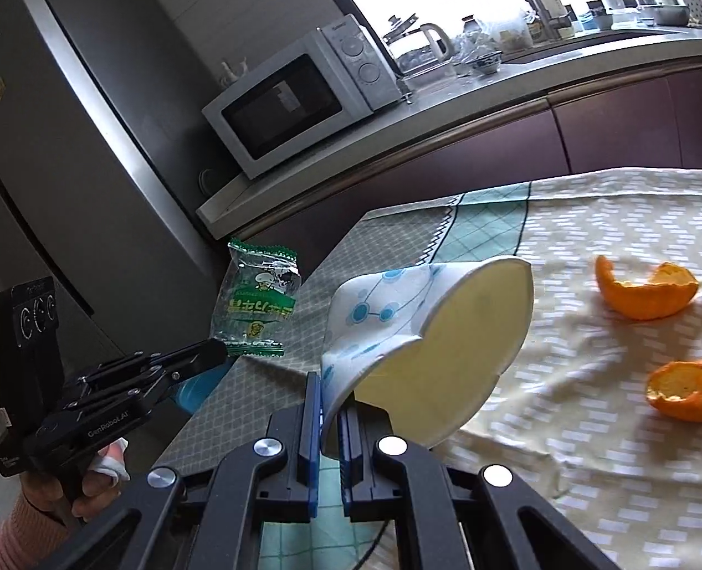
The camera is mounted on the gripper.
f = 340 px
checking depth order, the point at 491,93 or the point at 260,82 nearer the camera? The point at 491,93.
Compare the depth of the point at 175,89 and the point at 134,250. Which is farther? The point at 175,89.
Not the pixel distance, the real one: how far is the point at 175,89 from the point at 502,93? 83.9 cm.
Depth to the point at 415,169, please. 59.3 cm.
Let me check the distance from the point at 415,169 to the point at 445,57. 55.1 cm.
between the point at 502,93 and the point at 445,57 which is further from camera The point at 445,57.
